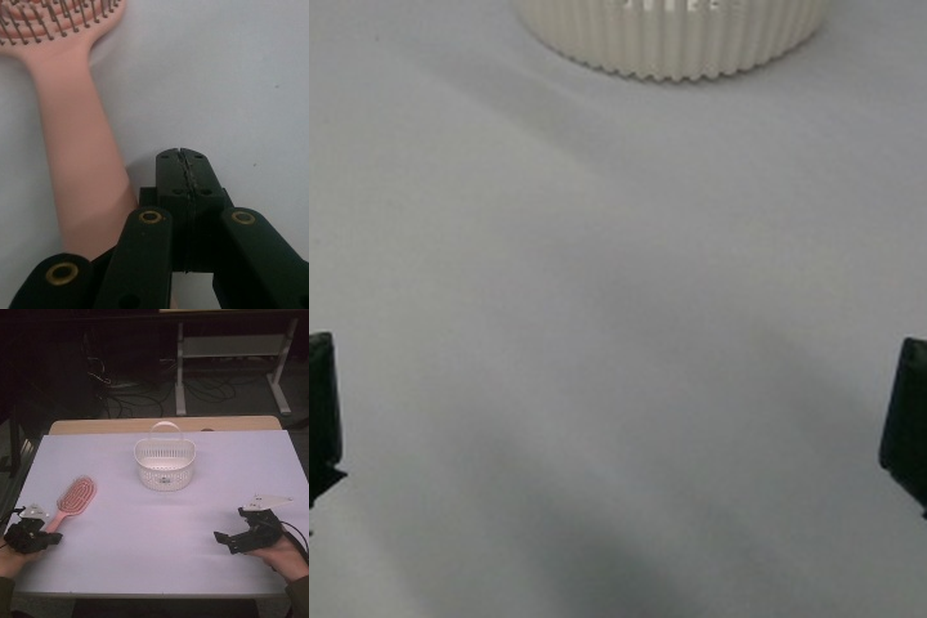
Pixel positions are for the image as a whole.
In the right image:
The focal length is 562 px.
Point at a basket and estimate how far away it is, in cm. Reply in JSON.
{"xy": [670, 34], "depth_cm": 20.8}
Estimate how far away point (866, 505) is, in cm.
12.9
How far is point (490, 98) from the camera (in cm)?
23.7
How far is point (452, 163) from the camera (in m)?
0.22
